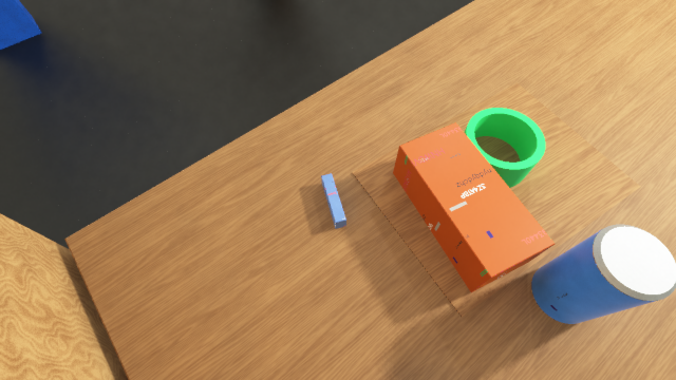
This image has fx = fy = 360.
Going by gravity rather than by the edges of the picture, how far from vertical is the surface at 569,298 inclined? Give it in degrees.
0
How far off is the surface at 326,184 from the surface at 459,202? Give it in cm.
16.0
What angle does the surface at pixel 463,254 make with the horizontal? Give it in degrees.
90
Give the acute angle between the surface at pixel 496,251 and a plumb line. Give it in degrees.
90
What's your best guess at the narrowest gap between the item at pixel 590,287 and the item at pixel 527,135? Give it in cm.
10.4
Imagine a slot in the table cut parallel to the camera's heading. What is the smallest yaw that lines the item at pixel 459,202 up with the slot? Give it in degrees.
25
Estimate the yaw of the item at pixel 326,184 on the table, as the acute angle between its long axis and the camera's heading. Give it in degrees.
15
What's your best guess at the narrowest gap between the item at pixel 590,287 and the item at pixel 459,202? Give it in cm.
1.2
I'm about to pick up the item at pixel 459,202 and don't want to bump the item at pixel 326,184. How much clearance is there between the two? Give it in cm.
8.1
